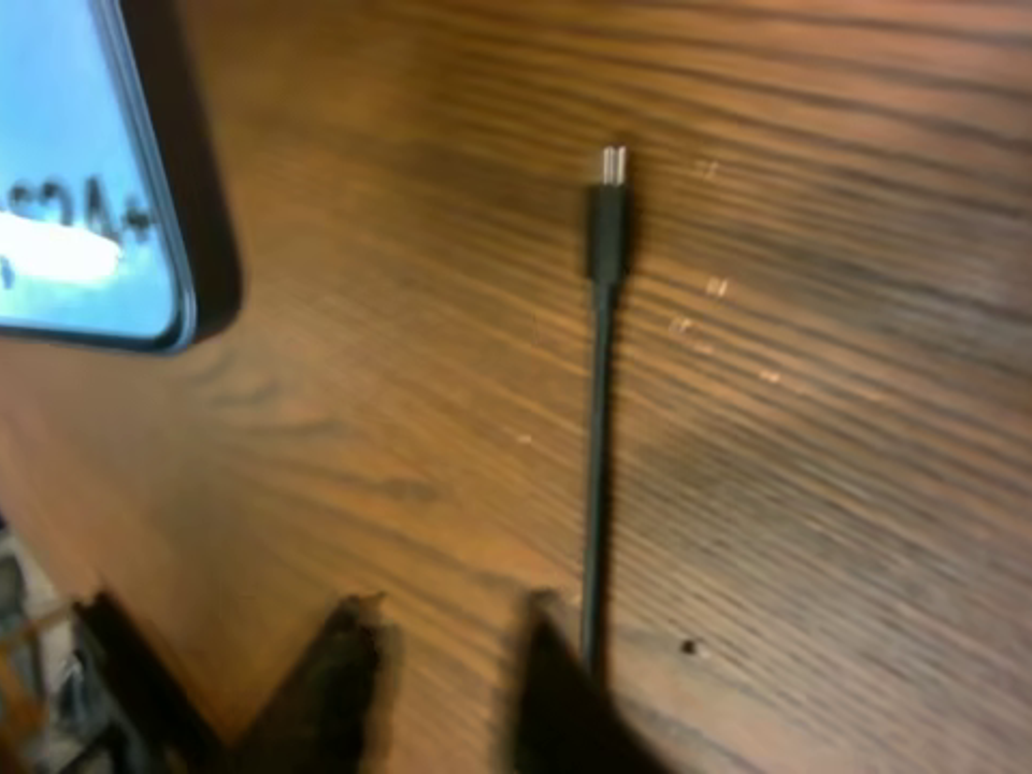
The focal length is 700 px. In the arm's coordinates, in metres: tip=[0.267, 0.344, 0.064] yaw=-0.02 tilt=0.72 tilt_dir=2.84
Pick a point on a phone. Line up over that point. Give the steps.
Phone: at (5, 117)
Spot straight below the gripper: (681, 484)
Offset right in the image ≈ -0.025 m
Offset up in the image ≈ 0.066 m
Image right, in the arm's axes = (cos(yaw), sin(yaw)) = (cos(-0.02), sin(-0.02)) = (1.000, -0.020)
Image up, in the arm's axes = (-sin(yaw), cos(yaw)) = (0.020, 1.000)
Move = offset right × image right + offset up × image up = -0.025 × (1.000, -0.020) + 0.066 × (0.020, 1.000) = (-0.024, 0.067) m
Target = tip + move = (0.267, 0.344) + (-0.024, 0.067) = (0.243, 0.411) m
Distance to move = √((-0.024)² + 0.067²) = 0.071 m
Lined up before the move (within 0.02 m)? 0.071 ≥ 0.02, so no
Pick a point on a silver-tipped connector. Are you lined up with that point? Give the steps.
Silver-tipped connector: at (613, 158)
Spot straight below the gripper: (681, 484)
Offset right in the image ≈ -0.019 m
Offset up in the image ≈ 0.069 m
Image right, in the arm's axes = (cos(yaw), sin(yaw)) = (cos(-0.02), sin(-0.02)) = (1.000, -0.020)
Image up, in the arm's axes = (-sin(yaw), cos(yaw)) = (0.020, 1.000)
Move = offset right × image right + offset up × image up = -0.019 × (1.000, -0.020) + 0.069 × (0.020, 1.000) = (-0.018, 0.069) m
Target = tip + move = (0.267, 0.344) + (-0.018, 0.069) = (0.249, 0.413) m
Distance to move = √((-0.018)² + 0.069²) = 0.071 m
Lined up (within 0.02 m)? 0.071 ≥ 0.02, so no
